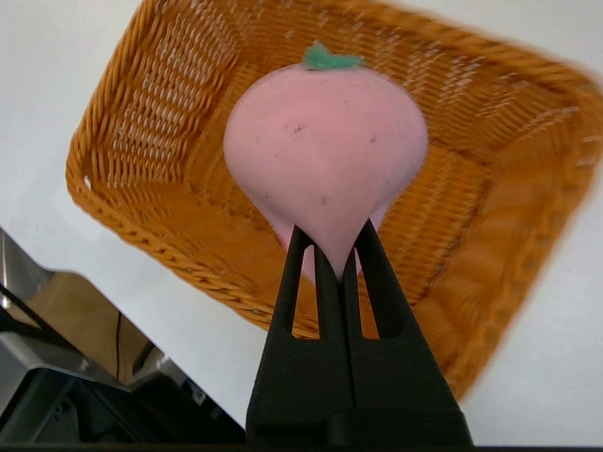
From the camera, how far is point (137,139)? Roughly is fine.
0.30 m
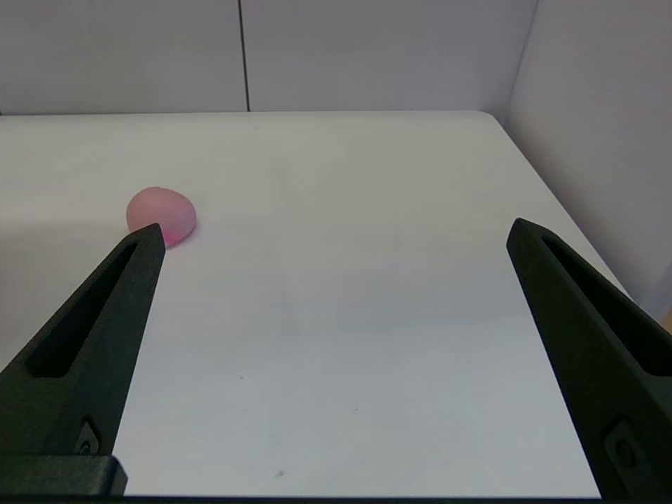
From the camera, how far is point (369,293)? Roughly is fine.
0.38 m
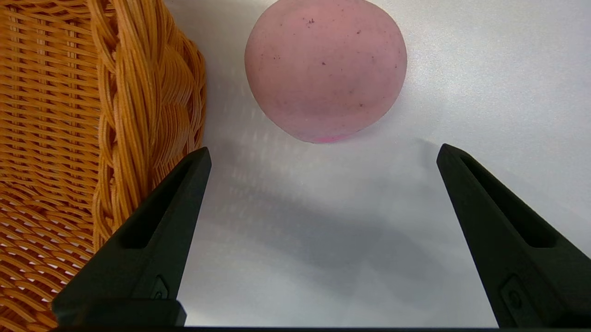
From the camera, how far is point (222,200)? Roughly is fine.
0.20 m
